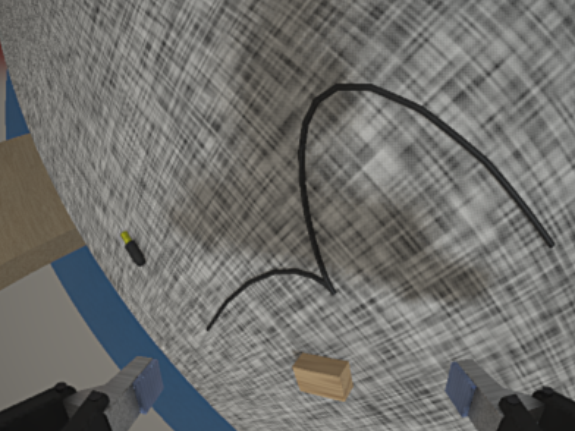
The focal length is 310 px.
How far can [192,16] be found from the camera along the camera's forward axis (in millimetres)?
172

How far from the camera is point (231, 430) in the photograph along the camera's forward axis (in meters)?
2.225

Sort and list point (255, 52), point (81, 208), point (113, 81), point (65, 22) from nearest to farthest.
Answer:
point (255, 52)
point (113, 81)
point (65, 22)
point (81, 208)

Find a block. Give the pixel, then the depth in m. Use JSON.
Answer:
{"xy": [323, 376], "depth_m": 0.193}

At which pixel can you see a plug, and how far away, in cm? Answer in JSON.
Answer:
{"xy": [132, 249], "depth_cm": 29.0}

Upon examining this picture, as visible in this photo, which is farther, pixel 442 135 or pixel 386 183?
pixel 386 183

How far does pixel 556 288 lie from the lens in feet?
0.366

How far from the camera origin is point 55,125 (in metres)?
0.345

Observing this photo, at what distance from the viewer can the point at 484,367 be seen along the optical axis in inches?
5.72

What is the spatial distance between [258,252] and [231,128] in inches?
3.28

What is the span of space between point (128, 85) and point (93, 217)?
20.0 centimetres

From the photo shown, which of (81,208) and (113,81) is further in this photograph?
(81,208)

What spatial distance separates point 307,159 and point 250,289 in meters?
0.111

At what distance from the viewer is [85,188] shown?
0.336m

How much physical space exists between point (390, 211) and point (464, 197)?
38 millimetres

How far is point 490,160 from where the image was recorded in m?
0.116

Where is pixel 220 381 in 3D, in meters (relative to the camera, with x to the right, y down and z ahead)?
(-0.077, 0.187, 0.315)

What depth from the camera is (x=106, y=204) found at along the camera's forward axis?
1.030 ft

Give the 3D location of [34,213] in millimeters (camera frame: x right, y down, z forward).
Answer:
(-1219, -35, 1174)
